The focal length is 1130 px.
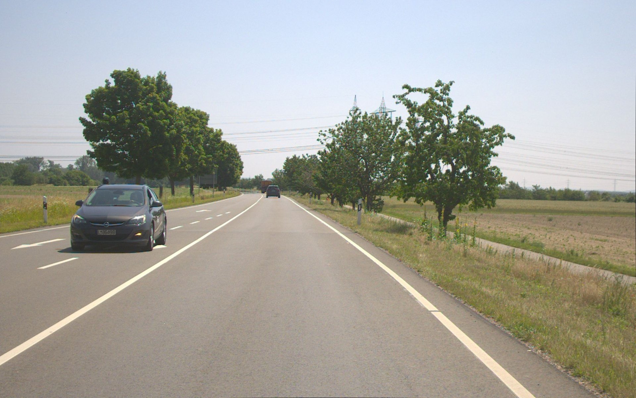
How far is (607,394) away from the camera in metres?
8.42

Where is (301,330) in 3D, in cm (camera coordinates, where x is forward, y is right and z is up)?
(1191, -15, -141)

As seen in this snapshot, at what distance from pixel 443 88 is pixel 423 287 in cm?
2495

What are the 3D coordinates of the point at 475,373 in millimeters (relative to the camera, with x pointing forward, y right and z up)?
(9369, 1317, -1464)

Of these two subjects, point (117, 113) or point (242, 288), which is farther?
point (117, 113)

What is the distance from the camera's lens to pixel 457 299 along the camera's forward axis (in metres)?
15.3

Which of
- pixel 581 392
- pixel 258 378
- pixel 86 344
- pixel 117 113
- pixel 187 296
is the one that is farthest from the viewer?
pixel 117 113

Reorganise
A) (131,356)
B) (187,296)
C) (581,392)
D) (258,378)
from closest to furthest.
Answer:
(581,392)
(258,378)
(131,356)
(187,296)

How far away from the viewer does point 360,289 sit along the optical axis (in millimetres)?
16644

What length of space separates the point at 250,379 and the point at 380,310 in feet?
16.3

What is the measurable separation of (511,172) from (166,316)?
28.9 meters

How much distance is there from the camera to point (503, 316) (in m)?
13.1

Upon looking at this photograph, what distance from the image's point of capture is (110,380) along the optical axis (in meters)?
8.73

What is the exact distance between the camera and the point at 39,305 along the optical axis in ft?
45.9

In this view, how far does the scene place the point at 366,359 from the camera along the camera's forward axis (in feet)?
32.6

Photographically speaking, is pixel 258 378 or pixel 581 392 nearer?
pixel 581 392

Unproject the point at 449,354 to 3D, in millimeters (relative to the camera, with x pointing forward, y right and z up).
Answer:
(10260, 1202, -1433)

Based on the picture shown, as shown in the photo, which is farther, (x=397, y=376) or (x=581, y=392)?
(x=397, y=376)

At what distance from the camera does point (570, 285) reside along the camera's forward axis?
18.1 m

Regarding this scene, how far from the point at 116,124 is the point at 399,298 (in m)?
63.1

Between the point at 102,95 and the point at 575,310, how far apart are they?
66913 mm

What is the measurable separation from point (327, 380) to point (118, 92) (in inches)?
2805

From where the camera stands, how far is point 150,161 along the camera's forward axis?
258 ft
